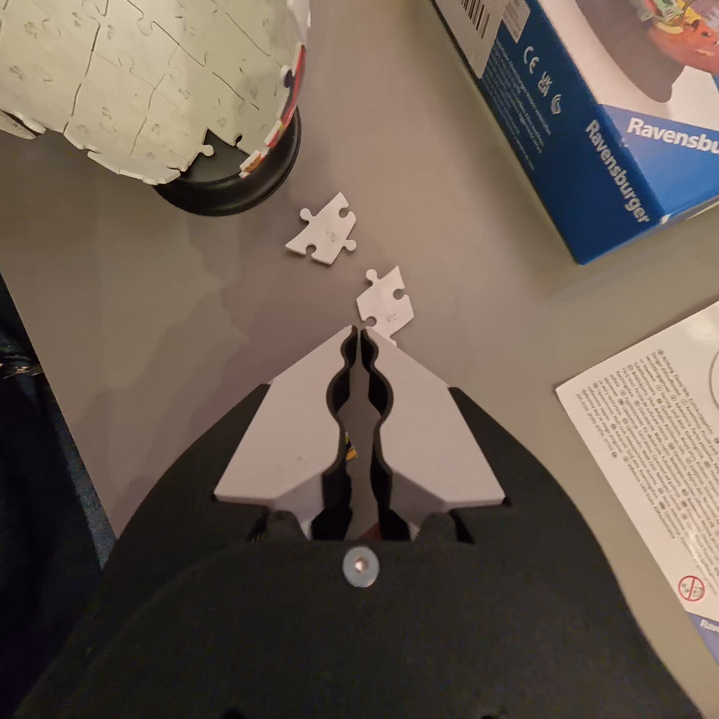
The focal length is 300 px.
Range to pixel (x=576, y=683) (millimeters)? Approximately 39 mm.
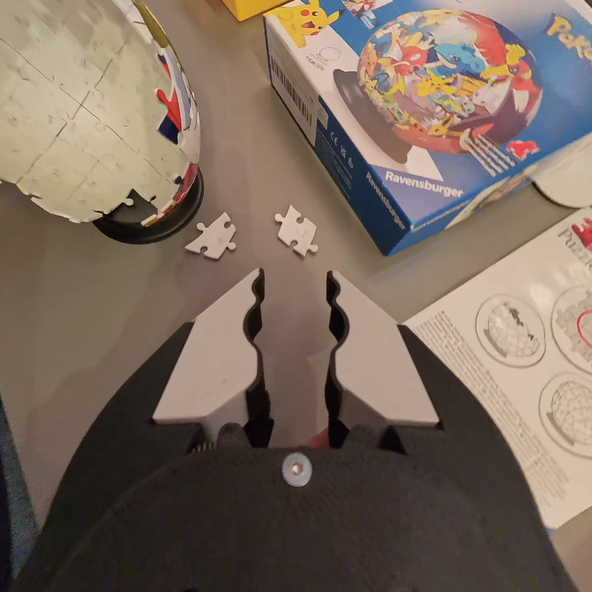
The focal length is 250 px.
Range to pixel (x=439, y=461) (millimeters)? Approximately 55 mm.
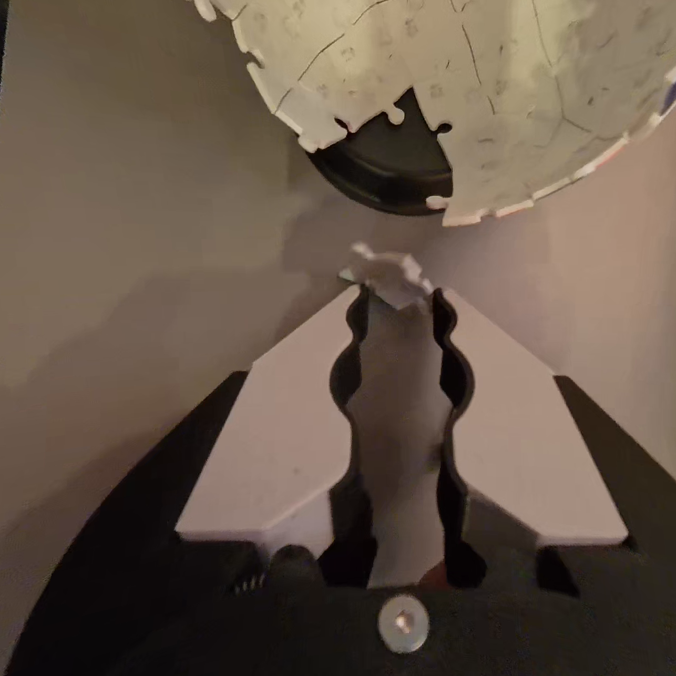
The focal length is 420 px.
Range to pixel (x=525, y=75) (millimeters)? Approximately 130 mm.
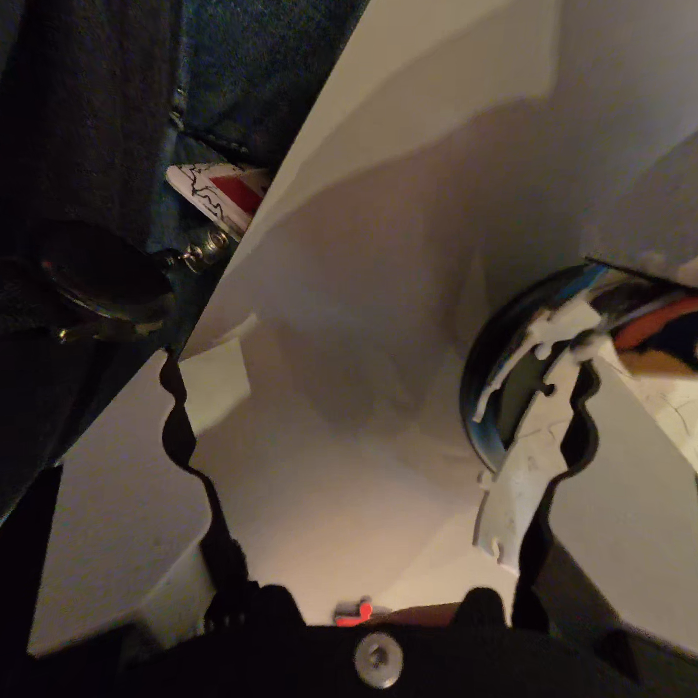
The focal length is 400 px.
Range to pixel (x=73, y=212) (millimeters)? Approximately 116 mm.
